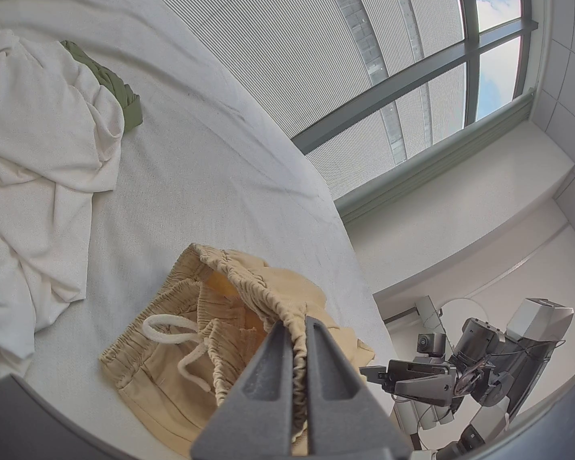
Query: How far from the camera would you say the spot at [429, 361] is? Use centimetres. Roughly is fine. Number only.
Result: 21
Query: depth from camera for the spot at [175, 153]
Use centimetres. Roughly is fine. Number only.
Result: 29
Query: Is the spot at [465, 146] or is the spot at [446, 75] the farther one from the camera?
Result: spot at [465, 146]
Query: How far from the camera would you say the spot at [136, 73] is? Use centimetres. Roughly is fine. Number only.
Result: 26
